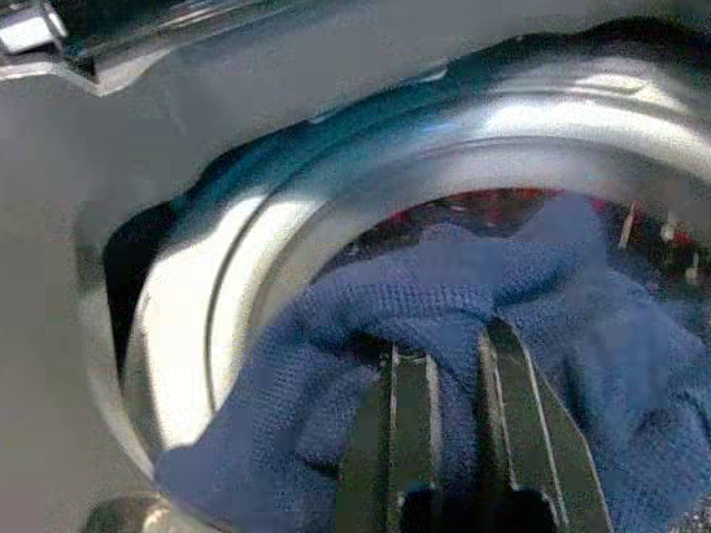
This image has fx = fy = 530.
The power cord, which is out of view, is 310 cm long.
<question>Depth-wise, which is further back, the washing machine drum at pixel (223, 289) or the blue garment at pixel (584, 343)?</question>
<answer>My answer is the washing machine drum.</answer>
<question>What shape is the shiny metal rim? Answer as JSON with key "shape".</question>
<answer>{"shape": "round"}</answer>
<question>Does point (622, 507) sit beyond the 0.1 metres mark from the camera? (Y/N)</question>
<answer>N</answer>
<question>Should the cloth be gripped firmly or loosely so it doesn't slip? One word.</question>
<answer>Firmly</answer>
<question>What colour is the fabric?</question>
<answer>Blue</answer>
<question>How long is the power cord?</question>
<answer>310 cm</answer>
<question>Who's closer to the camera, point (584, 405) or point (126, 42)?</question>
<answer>Point (584, 405) is nearer.</answer>
